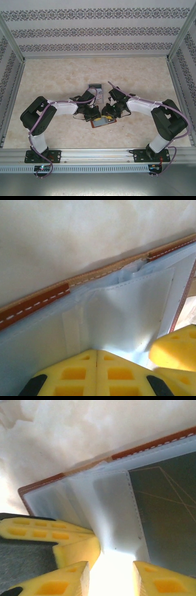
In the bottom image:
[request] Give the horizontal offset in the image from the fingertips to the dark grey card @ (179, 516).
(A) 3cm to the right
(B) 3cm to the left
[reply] (A) 3cm to the right
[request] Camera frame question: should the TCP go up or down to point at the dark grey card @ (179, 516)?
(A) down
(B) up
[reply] (B) up
